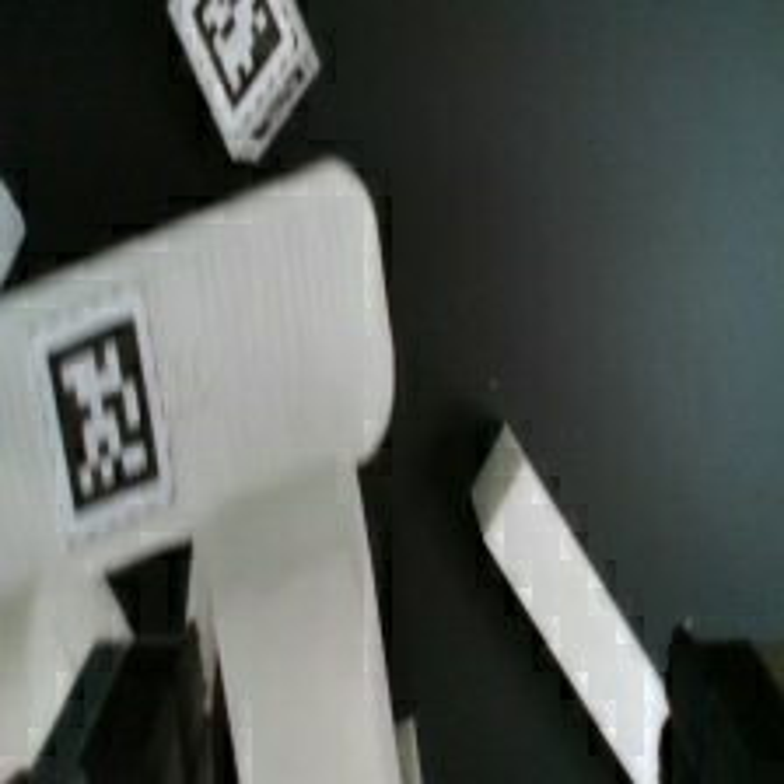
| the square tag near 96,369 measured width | 0.024 meters |
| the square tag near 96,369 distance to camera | 0.120 meters |
